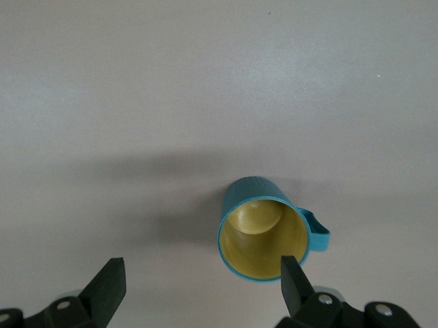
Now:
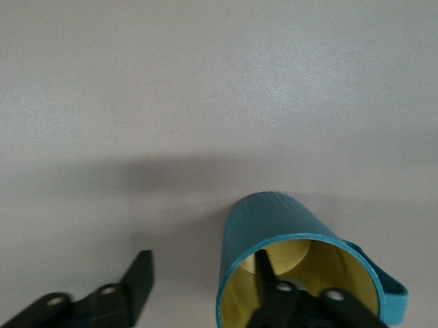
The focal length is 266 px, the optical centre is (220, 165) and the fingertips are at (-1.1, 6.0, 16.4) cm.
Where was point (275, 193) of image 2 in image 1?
[257, 177]
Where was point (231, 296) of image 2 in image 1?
[229, 244]
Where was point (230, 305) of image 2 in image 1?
[229, 249]
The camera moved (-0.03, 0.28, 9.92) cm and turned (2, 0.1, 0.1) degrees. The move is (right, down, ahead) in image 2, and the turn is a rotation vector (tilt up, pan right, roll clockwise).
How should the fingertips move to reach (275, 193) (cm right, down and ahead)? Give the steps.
Same point in image 1: (257, 177)
Lens distortion: small
Without the rotation = (257, 177) rotated by (-2, -0.1, -0.1) degrees = (257, 186)
Disparity in x = 257 - 275 = -18 px
Pixels from centre = 257 - 220 = 37 px
Depth = (focal length * move right - pixels from centre * move ahead) / disparity = (266 * (-0.03) - 37 * 9.92) / (-18) = (-7.98 - 367.04) / (-18) = -375.02 / (-18) = 20.8 cm
Right of the camera = (x - centre x) * depth / focal length = (275 - 220) * 20.8 / 266 = 4.3 cm
Down from the camera = (y - centre y) * depth / focal length = (193 - 165) * 20.8 / 266 = 2.2 cm
Offset = (right, down, depth) - fingertips = (4.3, 2.2, 20.8) - (-1.1, 6.0, 16.4) = (5.4, -3.8, 4.4) cm
If I closed now, would that point be between the fingertips? no
